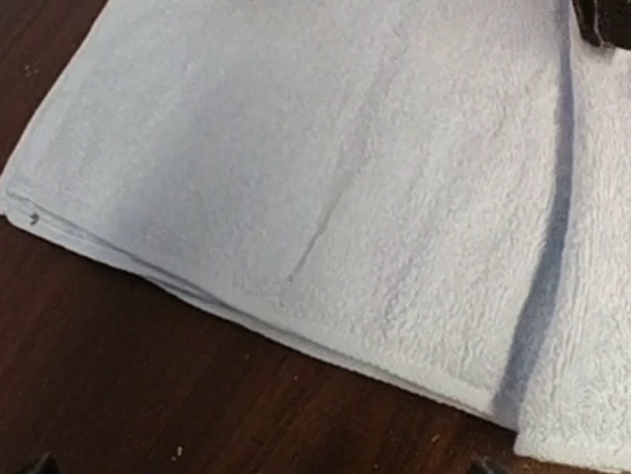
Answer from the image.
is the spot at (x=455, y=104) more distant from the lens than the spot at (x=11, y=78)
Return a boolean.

false

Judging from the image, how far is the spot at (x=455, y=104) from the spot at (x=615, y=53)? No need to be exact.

around 6 cm

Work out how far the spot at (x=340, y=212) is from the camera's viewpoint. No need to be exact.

around 18 cm

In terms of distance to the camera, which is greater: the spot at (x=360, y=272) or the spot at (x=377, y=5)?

the spot at (x=377, y=5)

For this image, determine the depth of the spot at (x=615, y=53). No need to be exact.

around 17 cm

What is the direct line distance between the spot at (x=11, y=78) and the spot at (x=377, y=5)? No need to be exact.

around 24 cm

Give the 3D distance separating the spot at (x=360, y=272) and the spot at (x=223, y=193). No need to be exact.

around 6 cm

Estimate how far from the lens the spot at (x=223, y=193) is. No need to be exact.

around 19 cm

